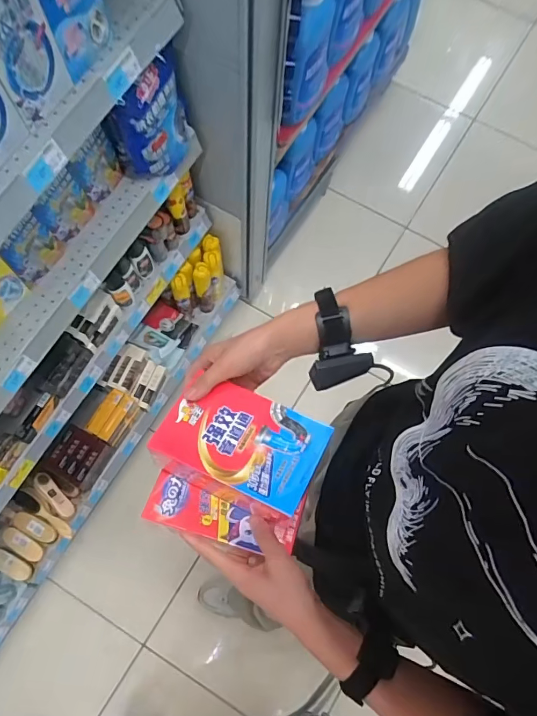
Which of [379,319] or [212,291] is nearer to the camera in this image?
[379,319]

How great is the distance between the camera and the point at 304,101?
1.28 m

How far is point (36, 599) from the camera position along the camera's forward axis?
1226 millimetres

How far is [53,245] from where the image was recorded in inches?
36.59

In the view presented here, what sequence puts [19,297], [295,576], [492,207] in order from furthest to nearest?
1. [19,297]
2. [492,207]
3. [295,576]

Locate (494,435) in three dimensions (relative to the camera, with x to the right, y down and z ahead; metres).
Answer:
(0.134, 0.052, 0.262)

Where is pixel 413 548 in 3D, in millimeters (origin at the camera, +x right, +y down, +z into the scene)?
(110, 151, 311)

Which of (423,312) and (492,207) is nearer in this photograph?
(492,207)

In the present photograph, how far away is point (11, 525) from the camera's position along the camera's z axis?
3.806ft

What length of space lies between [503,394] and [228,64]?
1.11 metres

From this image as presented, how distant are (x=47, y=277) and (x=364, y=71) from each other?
1318 mm

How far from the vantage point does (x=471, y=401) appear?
29.8 cm

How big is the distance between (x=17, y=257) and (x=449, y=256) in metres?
0.78

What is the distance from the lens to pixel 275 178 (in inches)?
55.75

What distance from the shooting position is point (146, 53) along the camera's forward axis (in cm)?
96.7

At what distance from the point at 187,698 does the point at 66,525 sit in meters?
0.66

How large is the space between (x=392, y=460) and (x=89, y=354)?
0.95 meters

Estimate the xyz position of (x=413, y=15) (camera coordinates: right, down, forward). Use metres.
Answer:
(0.508, -1.177, 1.895)

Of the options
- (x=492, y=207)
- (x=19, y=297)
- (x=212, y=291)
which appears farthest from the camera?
(x=212, y=291)

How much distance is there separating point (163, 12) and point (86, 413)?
39.35 inches

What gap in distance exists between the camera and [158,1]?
88.2cm

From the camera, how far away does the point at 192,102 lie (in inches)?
47.98

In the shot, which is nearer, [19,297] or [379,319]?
[379,319]
